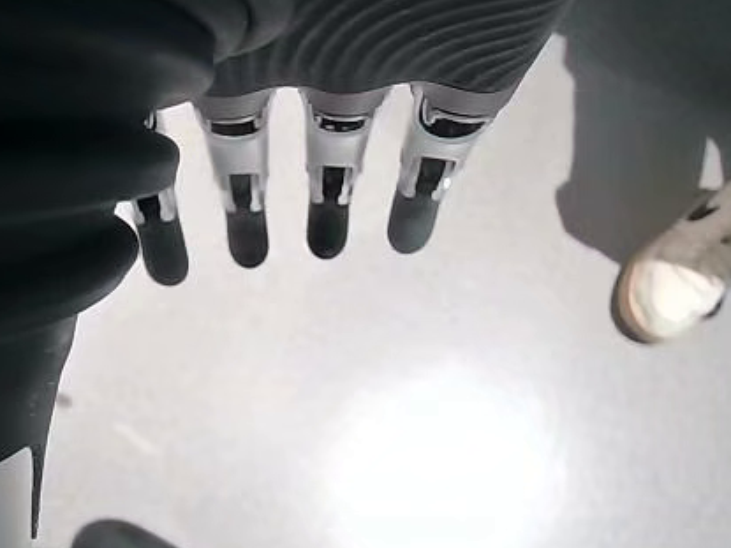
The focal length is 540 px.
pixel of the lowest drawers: lowest drawers not found
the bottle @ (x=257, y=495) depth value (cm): no bottle in this image
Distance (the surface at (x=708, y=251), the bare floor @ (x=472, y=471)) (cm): 34.5
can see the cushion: no
